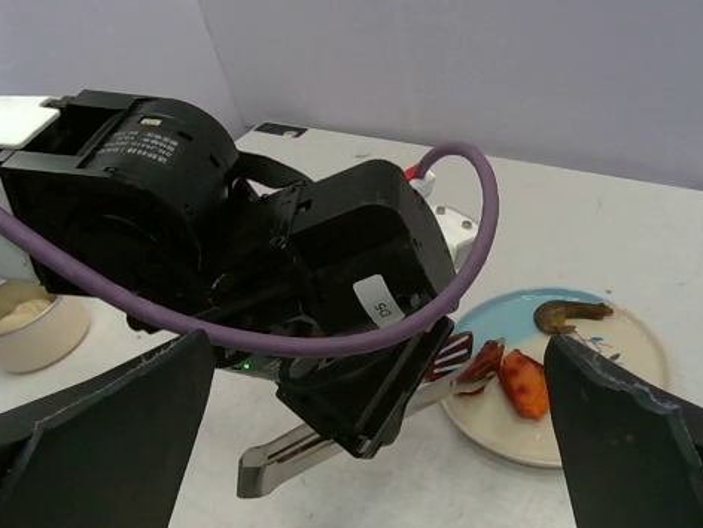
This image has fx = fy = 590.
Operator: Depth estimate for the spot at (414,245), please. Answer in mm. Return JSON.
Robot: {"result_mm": 227}
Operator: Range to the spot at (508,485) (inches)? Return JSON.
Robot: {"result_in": 17.8}
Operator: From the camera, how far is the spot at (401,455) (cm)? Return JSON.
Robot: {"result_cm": 49.7}
